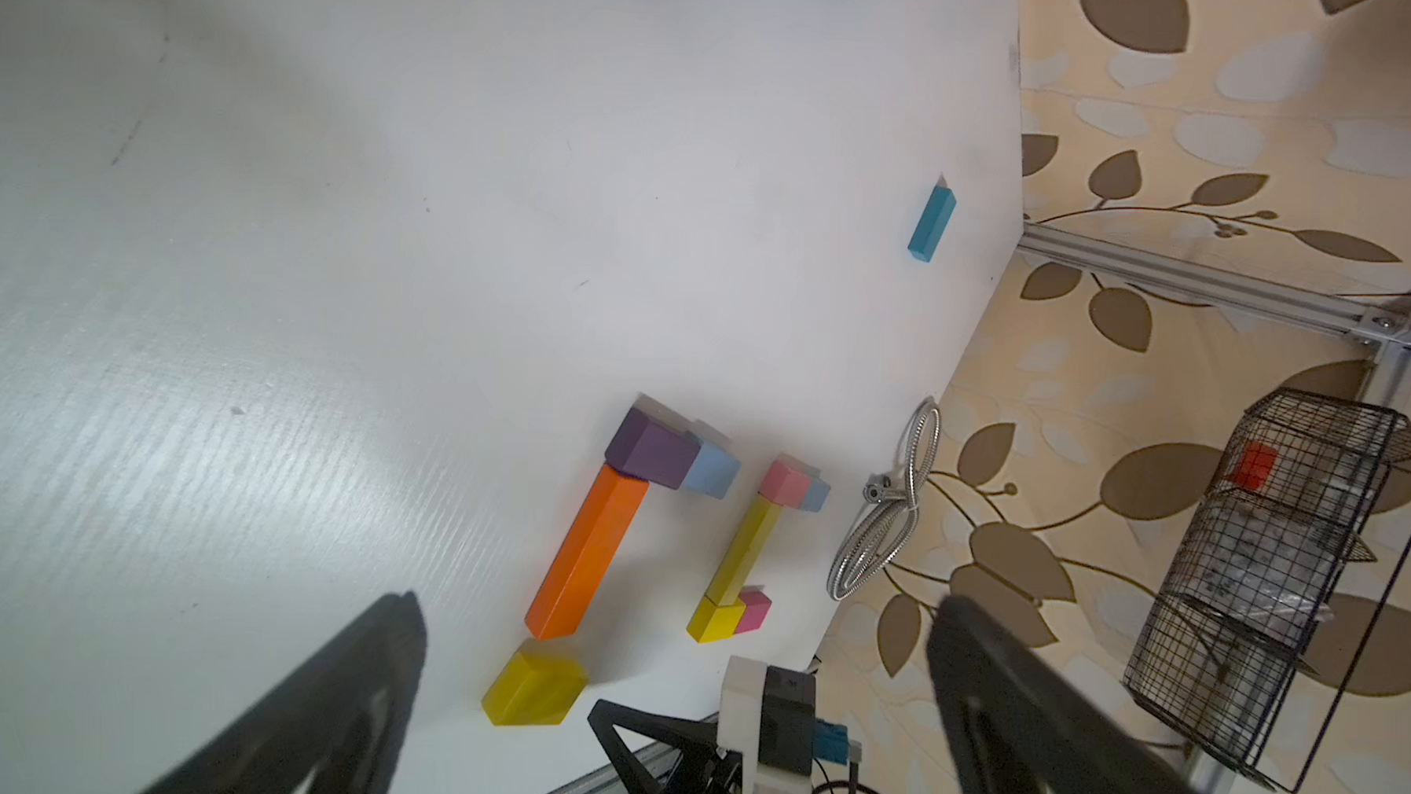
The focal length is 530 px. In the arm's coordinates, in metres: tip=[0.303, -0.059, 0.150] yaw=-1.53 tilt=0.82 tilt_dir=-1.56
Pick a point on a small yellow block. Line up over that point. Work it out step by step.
Small yellow block: at (534, 691)
Going straight down, the gripper lands at: (381, 347)
Error right in the picture ≈ 0.021 m
Error up in the picture ≈ -0.202 m
Picture right, in the arm's axes = (cos(yaw), sin(yaw)) = (cos(-1.53), sin(-1.53)) = (0.041, -0.999)
Picture up, in the arm's axes = (-sin(yaw), cos(yaw)) = (0.999, 0.041)
Move = error right · picture right + error up · picture up = 0.021 · (0.041, -0.999) + (-0.202) · (0.999, 0.041) = (-0.201, -0.029) m
New position = tip + move = (0.303, -0.059) + (-0.201, -0.029) = (0.102, -0.088) m
Distance to move = √((-0.201)² + (-0.029)²) = 0.203 m
Already lined up (within 0.02 m)? 0.203 ≥ 0.02, so no
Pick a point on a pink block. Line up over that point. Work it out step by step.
Pink block: at (754, 606)
Going straight down, the gripper lands at: (381, 347)
Error right in the picture ≈ 0.230 m
Error up in the picture ≈ -0.349 m
Picture right, in the arm's axes = (cos(yaw), sin(yaw)) = (cos(-1.53), sin(-1.53)) = (0.041, -0.999)
Picture up, in the arm's axes = (-sin(yaw), cos(yaw)) = (0.999, 0.041)
Move = error right · picture right + error up · picture up = 0.230 · (0.041, -0.999) + (-0.349) · (0.999, 0.041) = (-0.339, -0.244) m
New position = tip + move = (0.303, -0.059) + (-0.339, -0.244) = (-0.036, -0.303) m
Distance to move = √((-0.339)² + (-0.244)²) = 0.418 m
Already lined up (within 0.02 m)? 0.418 ≥ 0.02, so no
